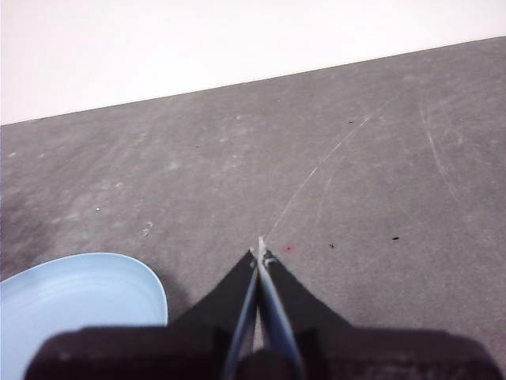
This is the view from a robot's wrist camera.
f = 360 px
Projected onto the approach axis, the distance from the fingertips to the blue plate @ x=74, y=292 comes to 5.5 inches.
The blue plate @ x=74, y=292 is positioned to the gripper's left.
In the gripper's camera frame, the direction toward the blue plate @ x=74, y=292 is down.
